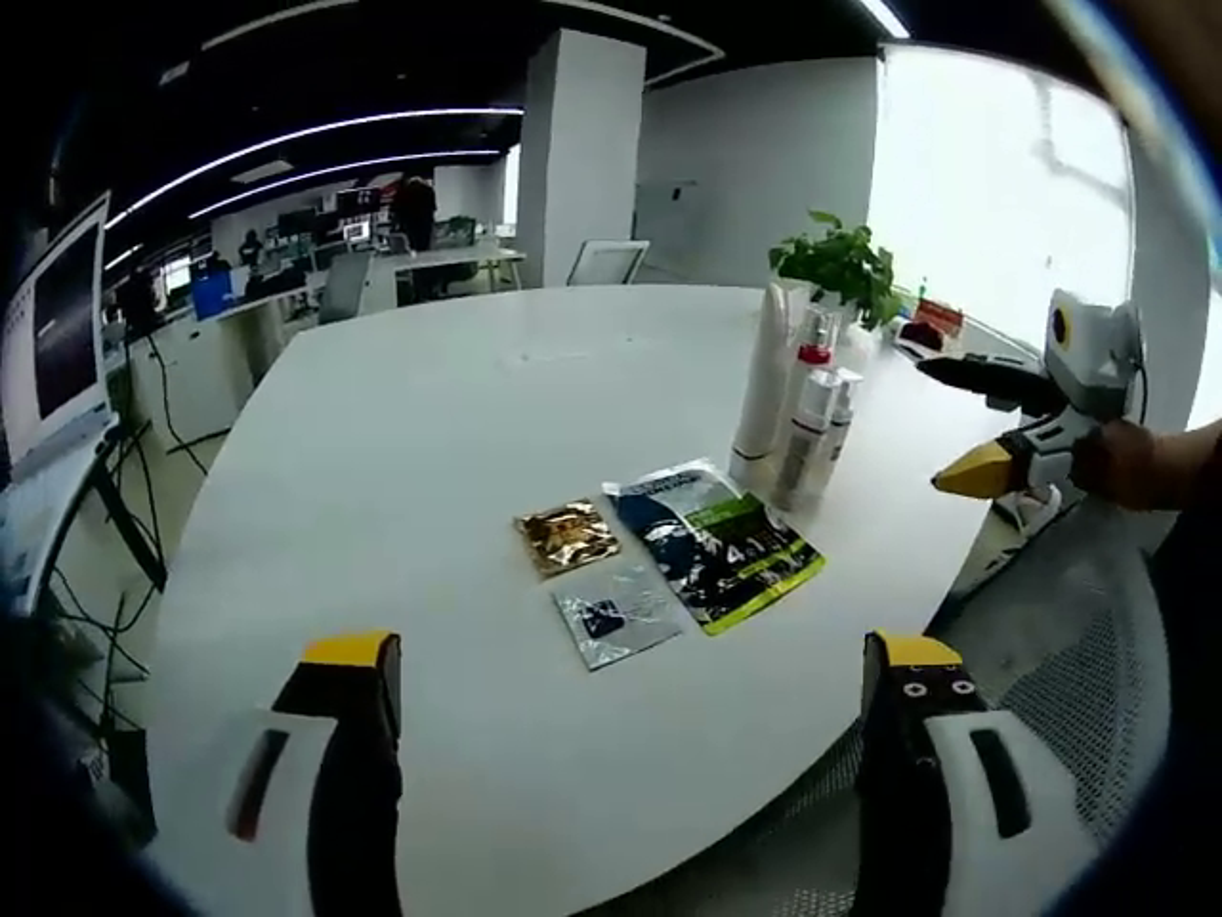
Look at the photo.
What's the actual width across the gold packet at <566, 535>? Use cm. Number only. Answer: 6.4
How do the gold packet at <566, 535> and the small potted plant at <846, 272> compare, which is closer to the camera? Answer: gold packet
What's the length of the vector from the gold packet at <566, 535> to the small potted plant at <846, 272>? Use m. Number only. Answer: 0.963
